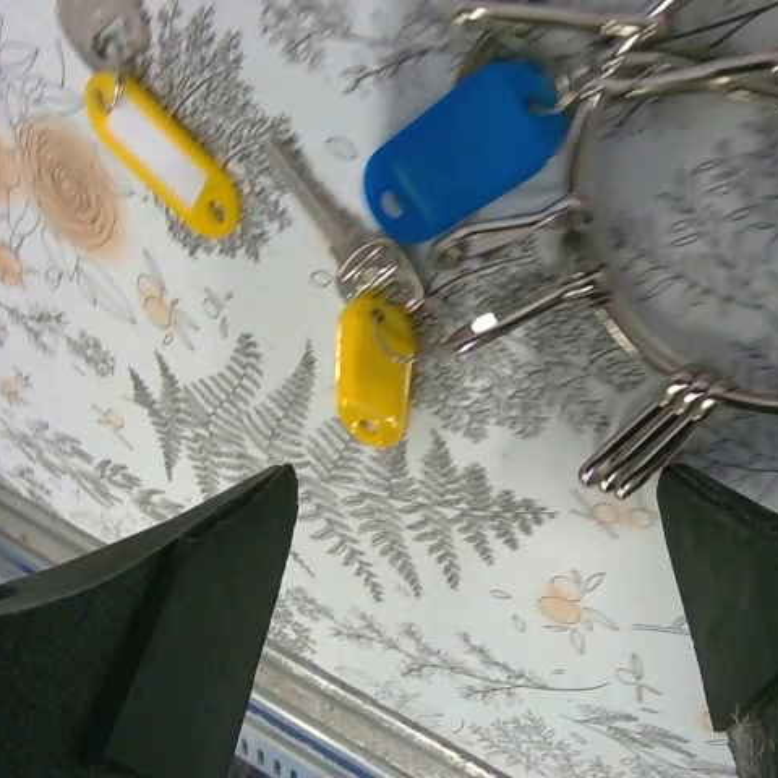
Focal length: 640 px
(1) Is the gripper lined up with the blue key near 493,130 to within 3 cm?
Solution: No
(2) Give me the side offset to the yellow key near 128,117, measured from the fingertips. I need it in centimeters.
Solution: left by 8.9
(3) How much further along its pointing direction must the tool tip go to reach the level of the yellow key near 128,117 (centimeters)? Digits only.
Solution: 7.5
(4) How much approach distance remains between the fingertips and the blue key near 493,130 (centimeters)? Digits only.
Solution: 3.7
